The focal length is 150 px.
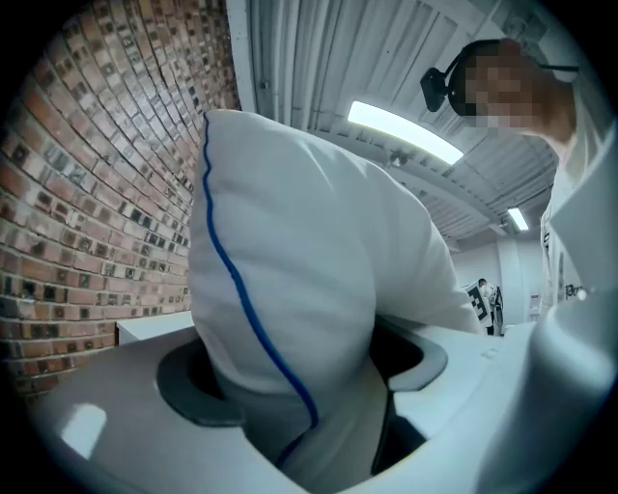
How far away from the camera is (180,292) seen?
29.05 inches

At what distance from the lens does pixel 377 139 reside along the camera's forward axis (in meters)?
1.556

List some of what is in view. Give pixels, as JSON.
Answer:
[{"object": "fabric", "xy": [290, 317]}]

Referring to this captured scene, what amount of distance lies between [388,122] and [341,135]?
908 millimetres

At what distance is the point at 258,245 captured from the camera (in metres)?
0.061

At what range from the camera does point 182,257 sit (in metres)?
0.741

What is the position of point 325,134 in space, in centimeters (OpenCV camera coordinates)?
(22.4, -144.2, 160.8)

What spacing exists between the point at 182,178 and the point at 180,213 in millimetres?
199

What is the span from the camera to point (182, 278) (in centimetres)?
75.6

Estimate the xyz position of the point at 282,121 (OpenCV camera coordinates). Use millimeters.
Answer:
(-270, -1295, 1223)

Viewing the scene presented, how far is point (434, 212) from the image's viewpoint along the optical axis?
2443 mm

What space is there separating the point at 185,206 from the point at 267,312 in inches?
39.32

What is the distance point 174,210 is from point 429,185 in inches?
106.56

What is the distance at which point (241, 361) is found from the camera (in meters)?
0.055

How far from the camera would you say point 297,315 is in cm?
6.1
